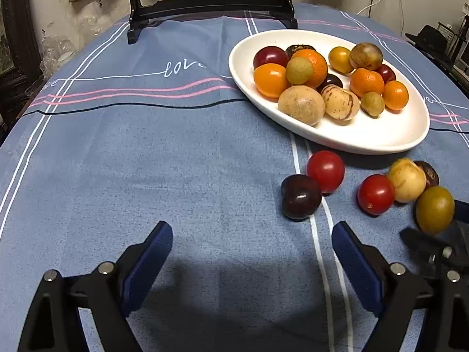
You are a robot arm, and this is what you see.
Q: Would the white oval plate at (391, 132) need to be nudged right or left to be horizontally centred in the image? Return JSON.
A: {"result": "left"}
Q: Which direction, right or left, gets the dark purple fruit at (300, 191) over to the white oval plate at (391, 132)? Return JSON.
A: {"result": "right"}
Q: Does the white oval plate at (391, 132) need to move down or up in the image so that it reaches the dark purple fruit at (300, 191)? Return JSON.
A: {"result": "down"}
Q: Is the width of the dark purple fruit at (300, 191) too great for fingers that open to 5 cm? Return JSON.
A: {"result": false}
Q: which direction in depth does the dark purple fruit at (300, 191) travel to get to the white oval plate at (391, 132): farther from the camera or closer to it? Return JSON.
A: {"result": "farther"}
